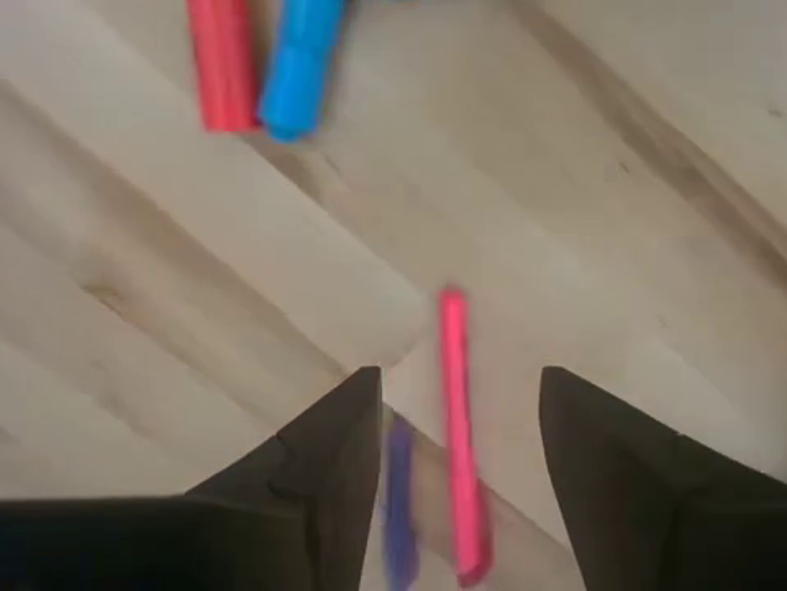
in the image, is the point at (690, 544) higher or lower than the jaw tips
The point at (690, 544) is lower in the image.

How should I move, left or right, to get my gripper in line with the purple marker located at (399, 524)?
In this image, the purple marker located at (399, 524) sits on the gripper's left.

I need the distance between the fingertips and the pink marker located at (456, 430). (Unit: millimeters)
Distance from the claw tips to the pink marker located at (456, 430) is estimated at 111 mm.

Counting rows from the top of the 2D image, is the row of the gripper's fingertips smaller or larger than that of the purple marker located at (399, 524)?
The row number is smaller for the gripper's fingertips.

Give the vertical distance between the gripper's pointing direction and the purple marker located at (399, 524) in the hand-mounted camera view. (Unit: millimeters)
In the end effector's frame, the purple marker located at (399, 524)'s up/down displacement from the approach line is 125 mm down.

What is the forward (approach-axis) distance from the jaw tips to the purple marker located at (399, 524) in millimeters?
The approach-axis offset between the TCP and the purple marker located at (399, 524) is 94 mm.

